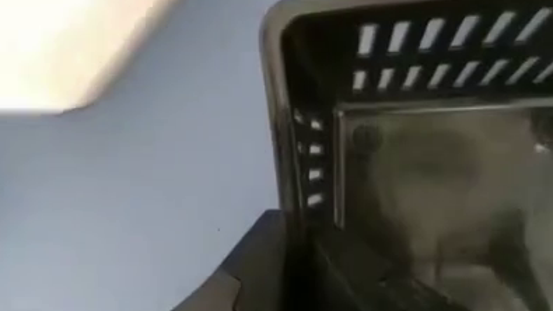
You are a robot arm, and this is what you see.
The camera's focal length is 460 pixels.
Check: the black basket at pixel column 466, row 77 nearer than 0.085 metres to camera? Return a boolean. false
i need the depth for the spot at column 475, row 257 0.141 metres
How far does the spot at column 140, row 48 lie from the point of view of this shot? 0.188 metres
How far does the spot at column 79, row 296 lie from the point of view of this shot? 0.196 metres
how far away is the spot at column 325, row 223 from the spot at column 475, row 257 0.068 metres
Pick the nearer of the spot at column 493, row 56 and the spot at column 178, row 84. the spot at column 493, row 56
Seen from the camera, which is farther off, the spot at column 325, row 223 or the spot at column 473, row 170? the spot at column 473, row 170
